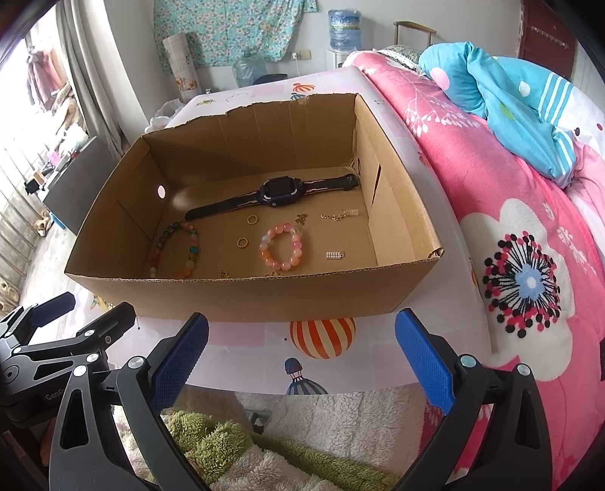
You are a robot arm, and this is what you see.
(1) i need the depth for pixel (368, 259)
I need it in inches.
Solution: 9.3 inches
(2) Farther one, pixel (438, 74) or pixel (137, 312)?
Solution: pixel (438, 74)
(3) What's the depth to pixel (384, 169) (inches)?
Solution: 6.9 inches
(4) Give an estimate of the distance between pixel (384, 169) and pixel (370, 369). I need it in inches.
Solution: 6.8 inches
